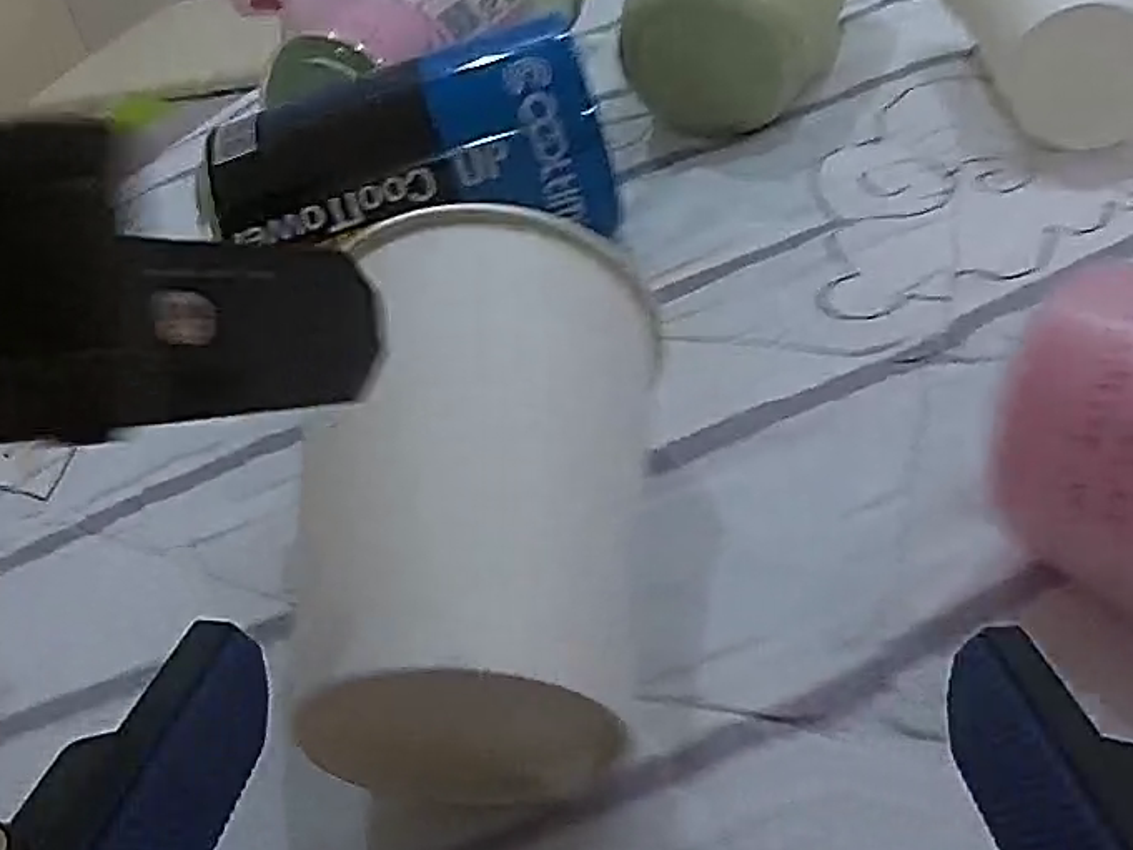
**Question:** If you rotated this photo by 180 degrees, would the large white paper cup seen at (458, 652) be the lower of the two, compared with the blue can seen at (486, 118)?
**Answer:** No.

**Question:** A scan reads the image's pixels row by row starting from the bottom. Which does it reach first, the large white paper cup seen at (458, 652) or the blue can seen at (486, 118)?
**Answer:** The large white paper cup.

